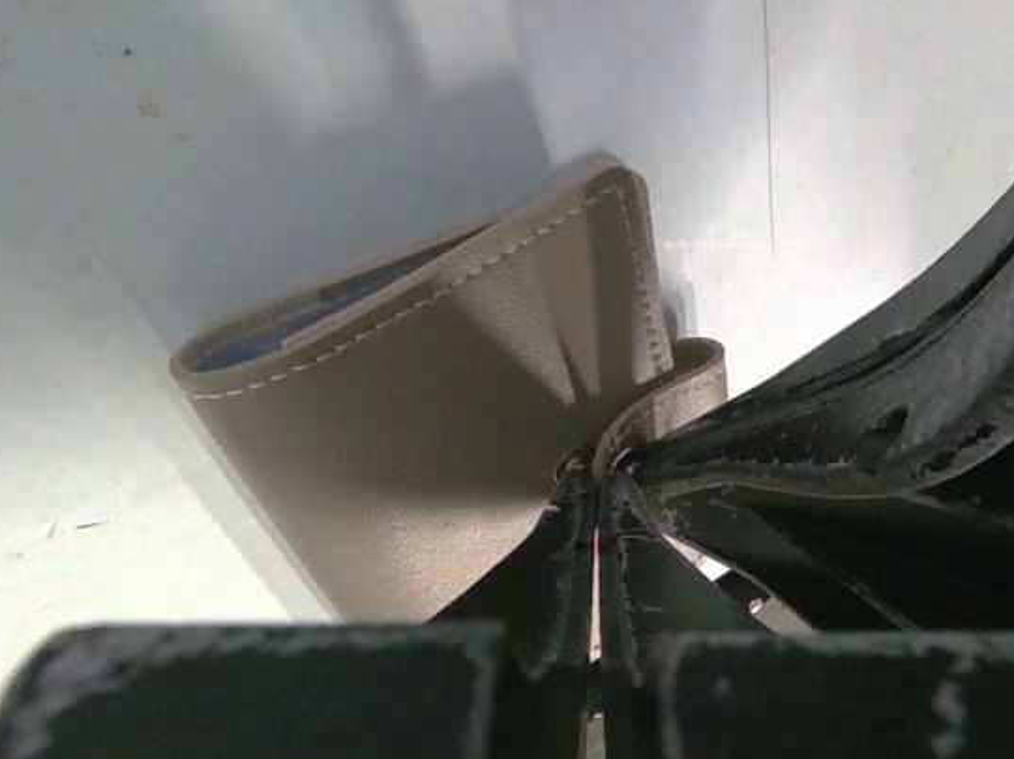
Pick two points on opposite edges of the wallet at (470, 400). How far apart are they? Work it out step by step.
True span ≈ 7.3 cm
Edge pixels: (257, 501), (662, 310)
Span in the image = √((662 - 257)² + (501 - 310)²) = 448 px
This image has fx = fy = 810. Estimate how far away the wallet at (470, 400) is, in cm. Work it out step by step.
Distance = focal length × true span / span in the image = 810 × 7.3 / 448 = 13.2 cm
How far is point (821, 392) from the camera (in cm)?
10.8
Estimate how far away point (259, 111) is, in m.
0.11
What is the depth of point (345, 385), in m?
0.12
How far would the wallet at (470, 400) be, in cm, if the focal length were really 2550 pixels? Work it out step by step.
Distance = focal length × true span / span in the image = 2550 × 7.3 / 448 = 41.6 cm
